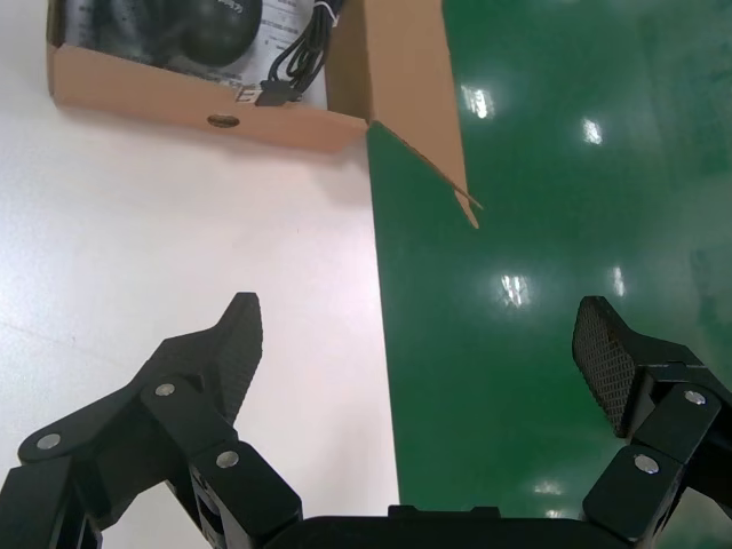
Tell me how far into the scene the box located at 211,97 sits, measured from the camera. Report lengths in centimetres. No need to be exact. 27
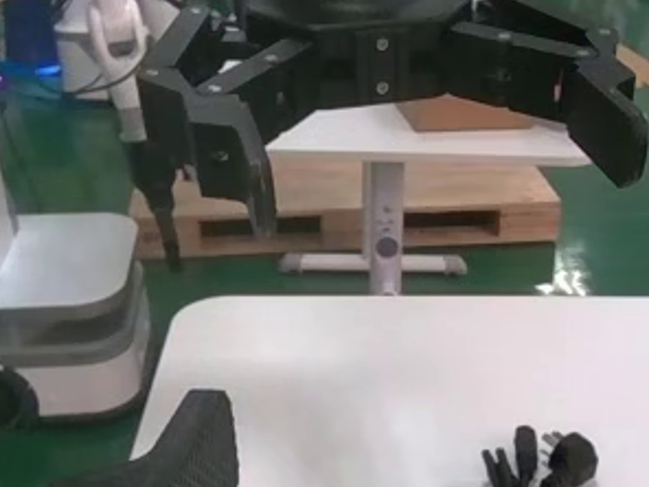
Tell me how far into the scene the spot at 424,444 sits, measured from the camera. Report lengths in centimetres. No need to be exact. 71
